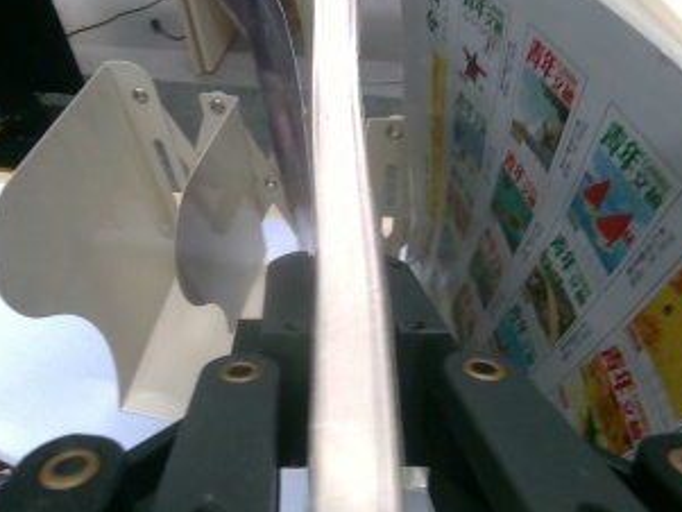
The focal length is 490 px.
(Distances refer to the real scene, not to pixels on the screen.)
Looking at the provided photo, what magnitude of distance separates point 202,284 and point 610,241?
200 mm

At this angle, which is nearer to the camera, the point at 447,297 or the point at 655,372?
the point at 655,372

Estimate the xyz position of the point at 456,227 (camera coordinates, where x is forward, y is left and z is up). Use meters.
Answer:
(0.219, -0.049, 0.012)

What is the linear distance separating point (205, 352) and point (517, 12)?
11.20 inches

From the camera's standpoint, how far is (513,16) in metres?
0.131

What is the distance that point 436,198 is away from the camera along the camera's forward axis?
0.770ft

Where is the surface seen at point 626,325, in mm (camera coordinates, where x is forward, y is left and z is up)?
(112, -61, -15)

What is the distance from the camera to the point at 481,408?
6.2cm

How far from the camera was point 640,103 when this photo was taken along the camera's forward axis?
0.324ft

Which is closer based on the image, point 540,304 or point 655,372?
point 655,372

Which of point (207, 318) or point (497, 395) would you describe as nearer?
point (497, 395)

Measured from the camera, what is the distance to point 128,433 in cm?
30.5

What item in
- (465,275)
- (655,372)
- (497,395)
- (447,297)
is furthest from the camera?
(447,297)

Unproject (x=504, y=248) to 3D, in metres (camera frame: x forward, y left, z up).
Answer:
(0.172, -0.054, 0.003)

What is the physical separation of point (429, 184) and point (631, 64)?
139 millimetres

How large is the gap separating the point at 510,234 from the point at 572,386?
5.2cm

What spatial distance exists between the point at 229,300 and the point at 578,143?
23.5cm

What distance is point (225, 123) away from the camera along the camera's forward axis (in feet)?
0.828

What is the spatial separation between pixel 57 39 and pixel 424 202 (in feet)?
4.547

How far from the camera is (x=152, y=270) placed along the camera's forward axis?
0.342 meters

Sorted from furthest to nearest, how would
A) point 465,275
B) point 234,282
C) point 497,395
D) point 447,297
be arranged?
1. point 234,282
2. point 447,297
3. point 465,275
4. point 497,395

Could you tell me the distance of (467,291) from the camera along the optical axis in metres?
0.212

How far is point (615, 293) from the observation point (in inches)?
4.54
